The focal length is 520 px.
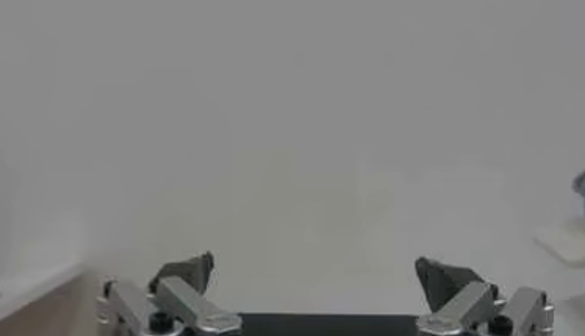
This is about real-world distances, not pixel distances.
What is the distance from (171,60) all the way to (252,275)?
0.311 m

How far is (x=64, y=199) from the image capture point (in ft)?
2.381

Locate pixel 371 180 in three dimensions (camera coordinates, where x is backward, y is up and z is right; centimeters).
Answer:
(-67.7, -1.6, 10.4)

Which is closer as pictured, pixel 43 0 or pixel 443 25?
pixel 443 25

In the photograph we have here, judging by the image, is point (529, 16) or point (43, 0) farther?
point (43, 0)

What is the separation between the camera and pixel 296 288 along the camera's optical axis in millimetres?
703

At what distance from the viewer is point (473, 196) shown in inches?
26.24

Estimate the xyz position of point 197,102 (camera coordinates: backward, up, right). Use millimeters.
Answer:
(-691, 89, -127)

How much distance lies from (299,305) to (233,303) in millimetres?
90

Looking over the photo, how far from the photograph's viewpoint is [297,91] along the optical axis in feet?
2.215

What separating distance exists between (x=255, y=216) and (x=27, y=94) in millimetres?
364

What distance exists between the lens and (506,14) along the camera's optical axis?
0.638 m

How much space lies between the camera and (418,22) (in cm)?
65.0

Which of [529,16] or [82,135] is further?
[82,135]

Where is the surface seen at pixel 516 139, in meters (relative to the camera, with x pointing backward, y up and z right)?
(-0.653, 0.036, 0.287)

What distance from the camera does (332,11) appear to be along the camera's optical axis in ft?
2.165

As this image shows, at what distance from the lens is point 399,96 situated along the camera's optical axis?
0.662 m

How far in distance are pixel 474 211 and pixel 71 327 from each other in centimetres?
58.2

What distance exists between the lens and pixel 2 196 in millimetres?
736

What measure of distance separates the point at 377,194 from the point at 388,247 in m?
0.072

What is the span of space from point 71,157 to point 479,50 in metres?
0.568
